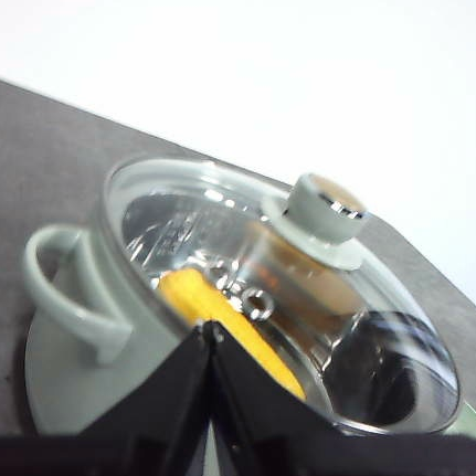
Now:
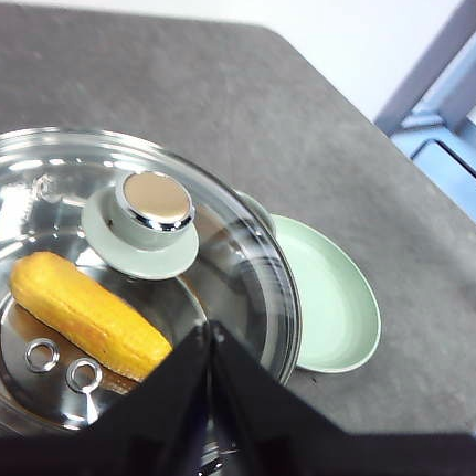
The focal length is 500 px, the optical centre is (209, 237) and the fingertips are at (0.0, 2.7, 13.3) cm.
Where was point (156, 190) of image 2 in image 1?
[334, 189]
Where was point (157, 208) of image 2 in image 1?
[337, 195]
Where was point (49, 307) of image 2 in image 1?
[190, 312]
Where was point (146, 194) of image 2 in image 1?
[328, 186]
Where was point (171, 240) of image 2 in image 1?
[343, 231]
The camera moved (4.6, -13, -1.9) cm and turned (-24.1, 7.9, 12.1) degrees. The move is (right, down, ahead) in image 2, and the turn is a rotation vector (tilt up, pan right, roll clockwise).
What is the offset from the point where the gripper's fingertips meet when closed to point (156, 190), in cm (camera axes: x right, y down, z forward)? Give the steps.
Same point in image 1: (334, 189)
Lens distortion: small
With the camera's turn undone = (334, 189) rotated by (24.1, -7.9, -12.1) degrees = (237, -64)
Disparity in y = -64 − 190 = -254 px
Pixels from centre = -64 − 237 = -301 px
Depth = (focal length × move down − pixels from centre × move ahead) ÷ disparity = (500 × (-13) − (-301) × (-1.9)) ÷ (-254) = (-6500 − 571.9) ÷ (-254) = -7071.9 ÷ (-254) = 27.8 cm
Right of the camera = (x − centre x) × depth ÷ focal length = (156 − 209) × 27.8 ÷ 500 = -2.9 cm
Down from the camera = (y − centre y) × depth ÷ focal length = (190 − 237) × 27.8 ÷ 500 = -2.6 cm
From the fingertips = (right, down, depth) − fingertips = (-2.9, -2.6, 27.8) − (0.0, 2.7, 13.3) = (-2.9, -5.3, 14.5) cm
Between the fingers? no
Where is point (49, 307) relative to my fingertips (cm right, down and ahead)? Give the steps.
Same point in image 1: (190, 312)
Lens distortion: small
With the camera's turn undone = (190, 312) rotated by (24.1, -7.9, -12.1) degrees = (112, 109)
Disparity in y = 109 − 307 = -198 px
Pixels from centre = 109 − 237 = -128 px
Depth = (focal length × move down − pixels from centre × move ahead) ÷ disparity = (500 × (-13) − (-128) × (-1.9)) ÷ (-198) = (-6500 − 243.2) ÷ (-198) = -6743.2 ÷ (-198) = 34.1 cm
Right of the camera = (x − centre x) × depth ÷ focal length = (49 − 209) × 34.1 ÷ 500 = -10.9 cm
Down from the camera = (y − centre y) × depth ÷ focal length = (307 − 237) × 34.1 ÷ 500 = 4.8 cm
From the fingertips = (right, down, depth) − fingertips = (-10.9, 4.8, 34.1) − (0.0, 2.7, 13.3) = (-10.9, 2.1, 20.8) cm
Between the fingers? no
